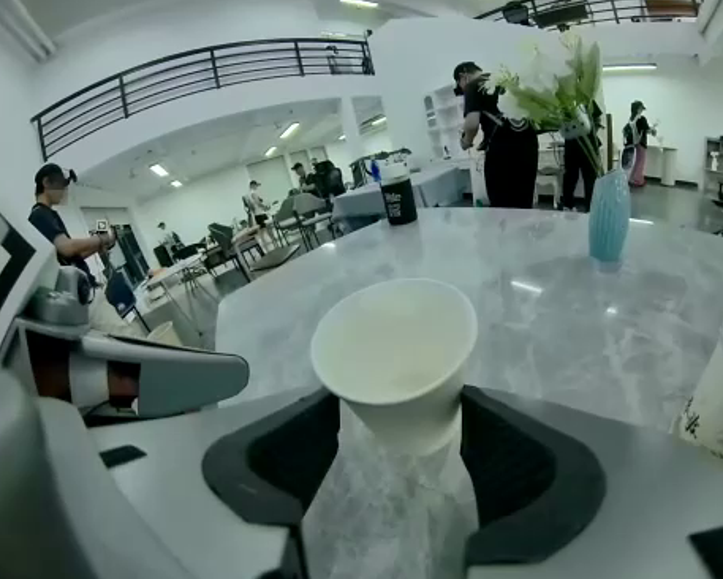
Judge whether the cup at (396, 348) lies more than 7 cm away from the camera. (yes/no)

yes

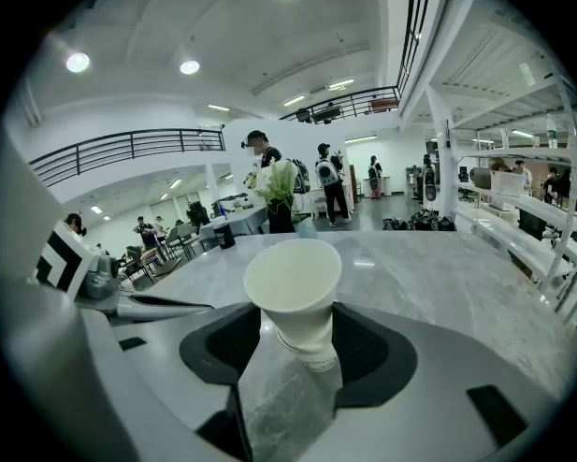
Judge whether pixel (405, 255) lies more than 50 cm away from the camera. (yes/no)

no

